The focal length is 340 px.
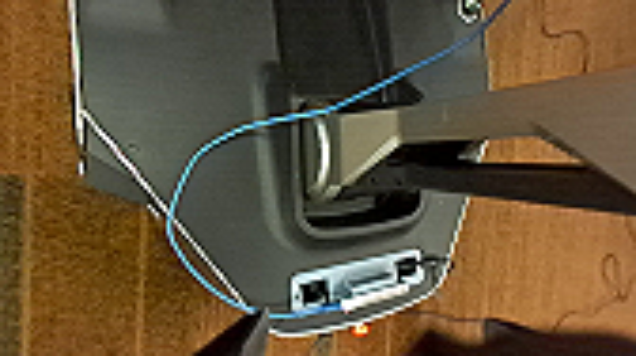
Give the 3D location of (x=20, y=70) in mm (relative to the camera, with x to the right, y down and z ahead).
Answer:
(-489, -179, 565)

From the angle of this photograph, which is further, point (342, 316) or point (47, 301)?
point (47, 301)

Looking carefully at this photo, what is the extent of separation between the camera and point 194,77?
0.400 m

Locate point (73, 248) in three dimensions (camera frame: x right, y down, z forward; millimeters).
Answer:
(-439, 126, 617)

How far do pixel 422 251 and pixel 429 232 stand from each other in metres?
0.033

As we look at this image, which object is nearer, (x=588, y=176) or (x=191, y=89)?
(x=588, y=176)

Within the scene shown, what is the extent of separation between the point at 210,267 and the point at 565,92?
14.30 inches

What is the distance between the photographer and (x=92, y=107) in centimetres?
35.8

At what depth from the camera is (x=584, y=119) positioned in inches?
6.88

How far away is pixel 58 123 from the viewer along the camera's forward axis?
0.593 metres

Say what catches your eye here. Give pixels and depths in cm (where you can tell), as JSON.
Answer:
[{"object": "blue cable", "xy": [229, 134]}, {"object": "wooden floor", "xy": [58, 267], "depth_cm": 60.9}]

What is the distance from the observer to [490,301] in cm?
112.6

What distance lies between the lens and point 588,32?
1.288 metres

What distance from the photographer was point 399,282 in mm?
509

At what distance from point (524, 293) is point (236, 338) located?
4.498ft

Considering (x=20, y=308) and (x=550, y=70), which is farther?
(x=550, y=70)

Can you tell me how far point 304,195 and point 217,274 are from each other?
137 mm

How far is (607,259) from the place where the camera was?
142.0 centimetres
